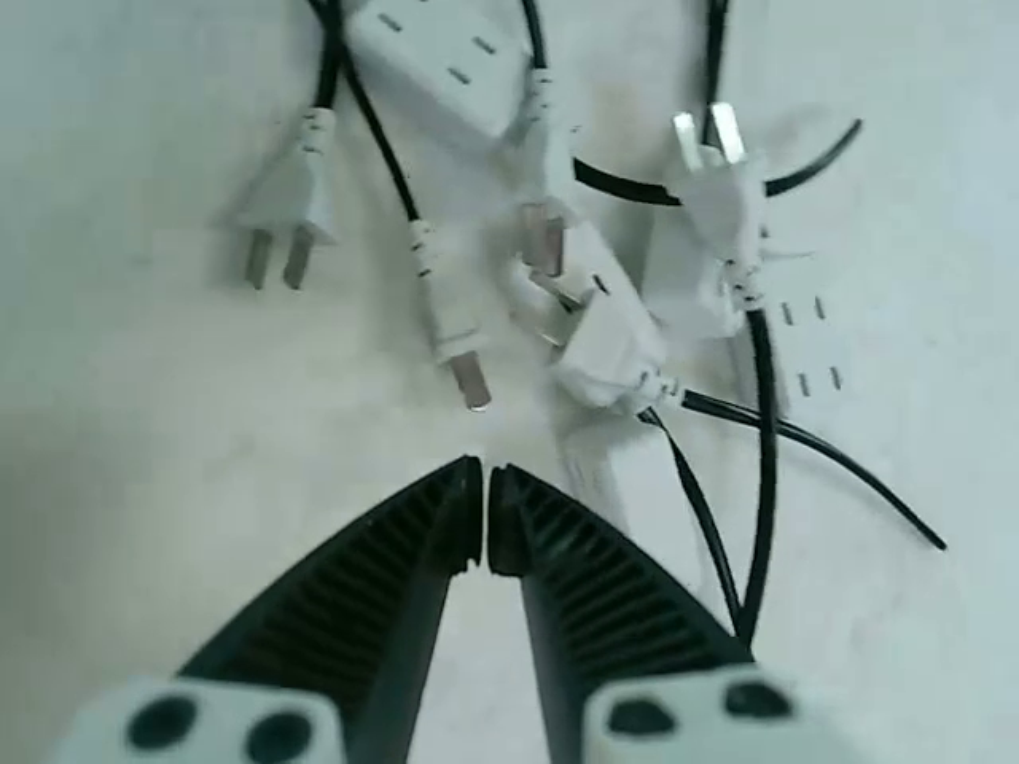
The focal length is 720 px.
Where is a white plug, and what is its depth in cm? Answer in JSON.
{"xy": [292, 199], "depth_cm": 18.7}
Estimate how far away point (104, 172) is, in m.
0.18
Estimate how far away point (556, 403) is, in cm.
21.1
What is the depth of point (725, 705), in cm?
7.5
